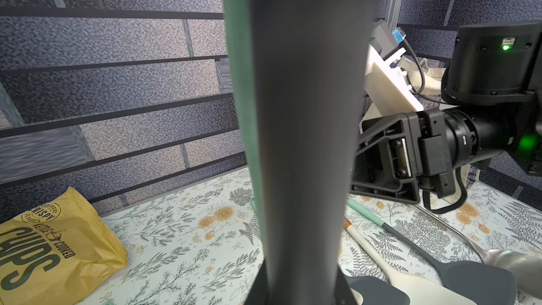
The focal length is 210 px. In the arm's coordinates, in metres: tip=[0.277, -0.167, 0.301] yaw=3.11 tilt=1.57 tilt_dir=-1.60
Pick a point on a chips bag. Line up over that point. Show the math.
Chips bag: at (58, 252)
Spot straight below the gripper: below the image
Error right in the image ≈ -0.368 m
Error up in the image ≈ 0.152 m
Image right, in the arm's axes = (cos(yaw), sin(yaw)) = (cos(3.11), sin(3.11)) = (-1.000, 0.032)
Image up, in the arm's axes = (-sin(yaw), cos(yaw)) = (-0.032, -1.000)
Move = error right × image right + error up × image up = -0.368 × (-1.000, 0.032) + 0.152 × (-0.032, -1.000) = (0.363, -0.164) m
New position = tip + move = (0.277, -0.167) + (0.363, -0.164) = (0.640, -0.331) m
Distance to move = √(0.363² + (-0.164)²) = 0.398 m
Lined up already (within 0.02 m)? 0.398 ≥ 0.02, so no
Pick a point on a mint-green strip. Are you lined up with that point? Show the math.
Mint-green strip: at (362, 210)
Spot straight below the gripper: below the image
Error right in the image ≈ 0.154 m
Error up in the image ≈ 0.305 m
Image right, in the arm's axes = (cos(yaw), sin(yaw)) = (cos(3.11), sin(3.11)) = (-1.000, 0.032)
Image up, in the arm's axes = (-sin(yaw), cos(yaw)) = (-0.032, -1.000)
Move = error right × image right + error up × image up = 0.154 × (-1.000, 0.032) + 0.305 × (-0.032, -1.000) = (-0.164, -0.300) m
New position = tip + move = (0.277, -0.167) + (-0.164, -0.300) = (0.113, -0.467) m
Distance to move = √((-0.164)² + (-0.300)²) = 0.342 m
Lined up (within 0.02 m)? 0.342 ≥ 0.02, so no
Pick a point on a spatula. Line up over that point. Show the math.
Spatula: at (481, 282)
Spot straight below the gripper: below the image
Error right in the image ≈ 0.307 m
Error up in the image ≈ 0.149 m
Image right, in the arm's axes = (cos(yaw), sin(yaw)) = (cos(3.11), sin(3.11)) = (-1.000, 0.032)
Image up, in the arm's axes = (-sin(yaw), cos(yaw)) = (-0.032, -1.000)
Move = error right × image right + error up × image up = 0.307 × (-1.000, 0.032) + 0.149 × (-0.032, -1.000) = (-0.312, -0.139) m
New position = tip + move = (0.277, -0.167) + (-0.312, -0.139) = (-0.035, -0.306) m
Distance to move = √((-0.312)² + (-0.139)²) = 0.342 m
Lined up already (within 0.02 m)? 0.342 ≥ 0.02, so no
